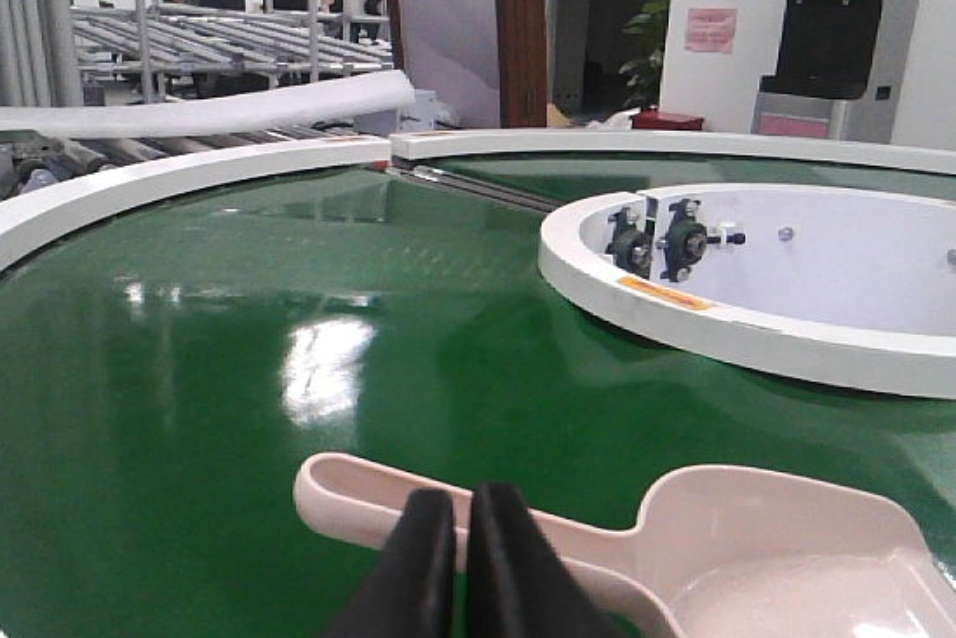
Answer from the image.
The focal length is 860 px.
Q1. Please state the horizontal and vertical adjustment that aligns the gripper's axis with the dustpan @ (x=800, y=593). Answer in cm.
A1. right: 15.3 centimeters, down: 17.9 centimeters

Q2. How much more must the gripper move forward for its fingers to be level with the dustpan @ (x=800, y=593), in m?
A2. 0.209 meters

